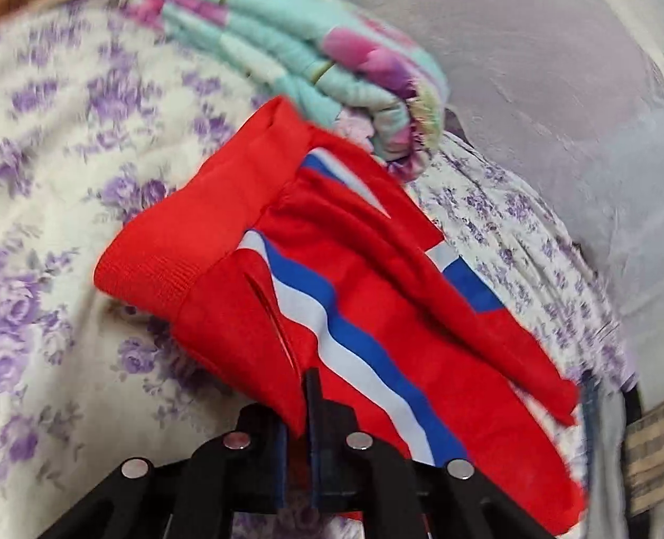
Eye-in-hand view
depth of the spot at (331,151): 0.254 metres
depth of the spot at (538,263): 0.585 metres
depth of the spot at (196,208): 0.131 metres
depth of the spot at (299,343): 0.133 metres
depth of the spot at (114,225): 0.126 metres
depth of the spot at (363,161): 0.268 metres
